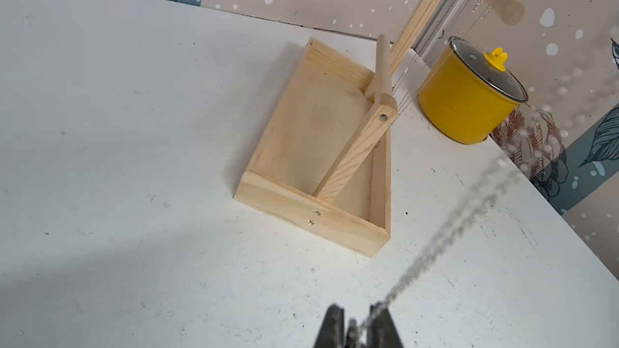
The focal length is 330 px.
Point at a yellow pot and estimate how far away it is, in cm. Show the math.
Position in the image: (469, 91)
Edge pixels: (439, 56), (500, 122)
Span in the image = √((500 − 439)² + (122 − 56)²) = 90 px
Actual span ≈ 15.2 cm
Depth = focal length × actual span ÷ span in the image = 330 × 15.2 ÷ 90 = 55.7 cm
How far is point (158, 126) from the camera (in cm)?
32.2
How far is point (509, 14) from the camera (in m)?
0.25
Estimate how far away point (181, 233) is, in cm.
26.4
